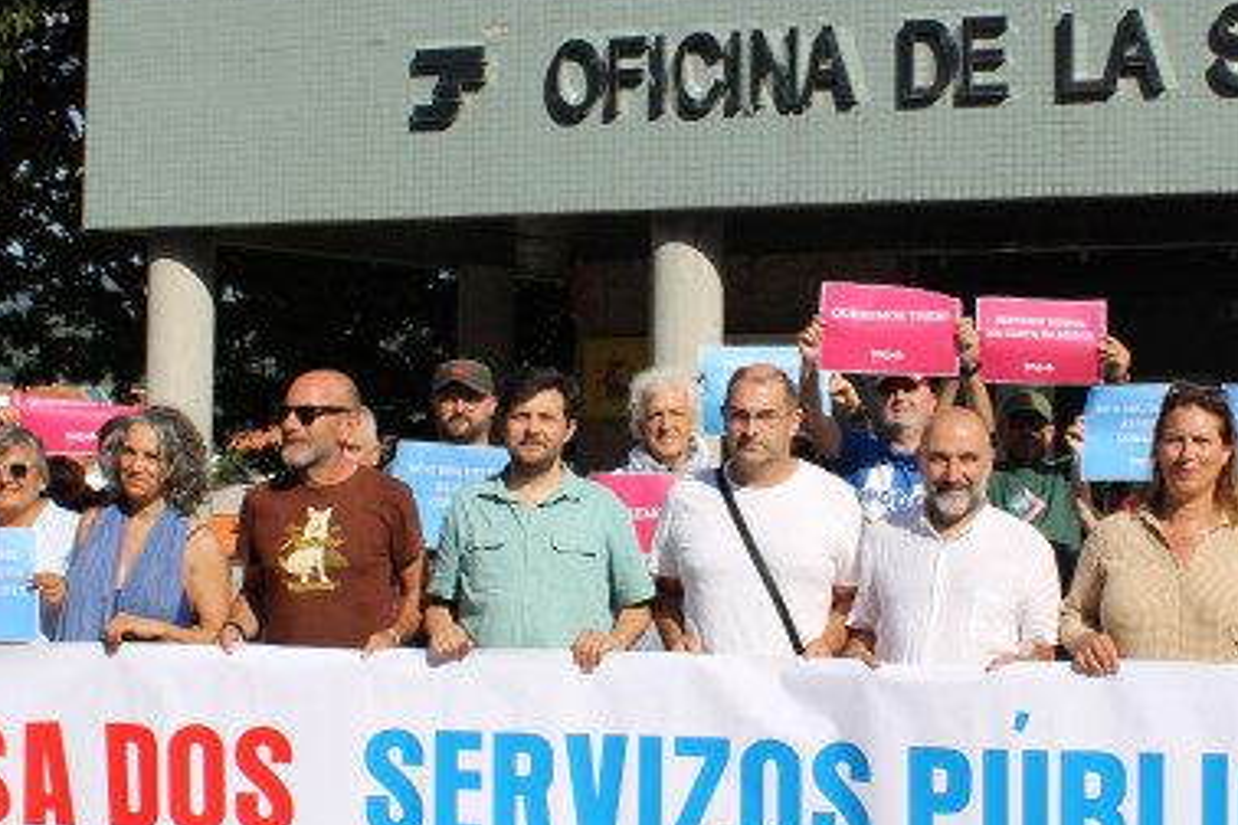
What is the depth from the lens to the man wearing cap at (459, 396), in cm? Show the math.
Edge pixels: (464, 358), (464, 445)
Actual size parallel to the image plane ≈ 27.8 cm
Size in pixels = 445 - 358 = 87 px
Focal length ≈ 2520 px
Depth = focal length * actual size / size in pixels = 2520 * 27.8 / 87 = 805.2 cm
